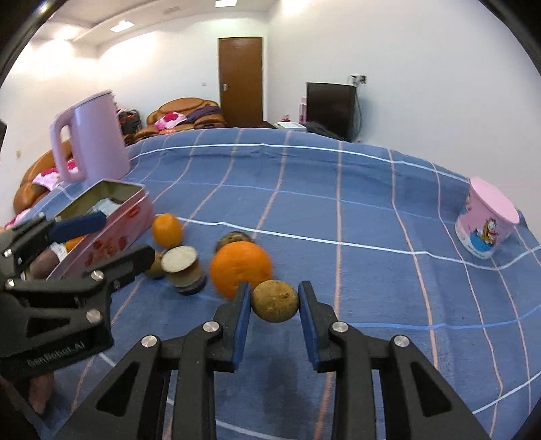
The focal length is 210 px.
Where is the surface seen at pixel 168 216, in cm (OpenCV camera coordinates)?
(-11.0, -1.7, 20.0)

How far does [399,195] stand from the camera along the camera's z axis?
273 mm

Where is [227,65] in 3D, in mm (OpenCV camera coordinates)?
(-880, -3216, 2973)

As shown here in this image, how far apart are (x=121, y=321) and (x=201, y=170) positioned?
27.8 centimetres

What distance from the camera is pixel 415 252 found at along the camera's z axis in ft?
0.64

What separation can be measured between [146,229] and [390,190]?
34.7 centimetres

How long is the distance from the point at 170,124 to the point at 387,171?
131.35 inches

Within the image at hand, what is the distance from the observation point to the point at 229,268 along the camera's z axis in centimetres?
14.1

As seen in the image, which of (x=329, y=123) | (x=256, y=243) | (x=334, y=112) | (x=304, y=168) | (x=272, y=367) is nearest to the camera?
(x=272, y=367)

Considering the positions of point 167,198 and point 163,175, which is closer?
point 167,198

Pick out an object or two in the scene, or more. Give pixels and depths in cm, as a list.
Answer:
- small brown fruit (275, 301): 10.5 cm
- large orange (240, 267): 14.0 cm

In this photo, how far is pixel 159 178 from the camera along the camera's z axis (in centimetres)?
33.9

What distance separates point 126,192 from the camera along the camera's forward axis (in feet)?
0.81

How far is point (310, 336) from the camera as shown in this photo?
75mm

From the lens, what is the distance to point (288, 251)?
0.666 ft

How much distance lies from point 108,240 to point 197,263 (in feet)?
0.39

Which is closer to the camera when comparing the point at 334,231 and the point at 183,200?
the point at 334,231

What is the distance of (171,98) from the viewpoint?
9.962ft
